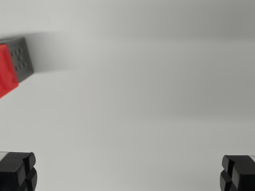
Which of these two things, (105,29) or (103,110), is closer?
(105,29)

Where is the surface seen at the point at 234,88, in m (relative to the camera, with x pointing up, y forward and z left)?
(0.011, 0.361, -0.166)

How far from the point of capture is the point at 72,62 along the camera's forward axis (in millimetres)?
356

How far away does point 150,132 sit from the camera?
0.391m

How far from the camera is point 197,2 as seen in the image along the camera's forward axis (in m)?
0.323

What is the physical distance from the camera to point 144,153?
404 mm

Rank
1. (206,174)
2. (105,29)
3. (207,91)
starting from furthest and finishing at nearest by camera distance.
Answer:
(206,174) > (207,91) > (105,29)

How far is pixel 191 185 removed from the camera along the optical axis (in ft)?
1.389

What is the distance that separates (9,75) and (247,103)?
34.5 cm

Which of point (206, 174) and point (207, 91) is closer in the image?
point (207, 91)

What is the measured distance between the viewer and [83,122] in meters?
0.388

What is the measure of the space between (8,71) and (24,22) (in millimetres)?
87

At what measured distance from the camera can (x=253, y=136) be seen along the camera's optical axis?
38.7 cm

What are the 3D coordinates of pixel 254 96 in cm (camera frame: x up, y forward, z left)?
(-0.2, 36.4, -19.8)

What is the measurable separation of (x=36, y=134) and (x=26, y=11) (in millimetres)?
194

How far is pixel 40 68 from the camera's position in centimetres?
36.1

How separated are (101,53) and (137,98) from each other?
0.089 m

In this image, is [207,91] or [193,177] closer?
[207,91]

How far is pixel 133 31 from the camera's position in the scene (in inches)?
13.31

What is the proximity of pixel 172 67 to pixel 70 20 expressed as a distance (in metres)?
0.162

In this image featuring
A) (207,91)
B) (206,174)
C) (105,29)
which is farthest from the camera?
(206,174)

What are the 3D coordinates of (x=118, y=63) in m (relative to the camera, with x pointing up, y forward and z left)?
(0.048, 0.354, 0.013)

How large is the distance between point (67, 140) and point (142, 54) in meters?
0.193
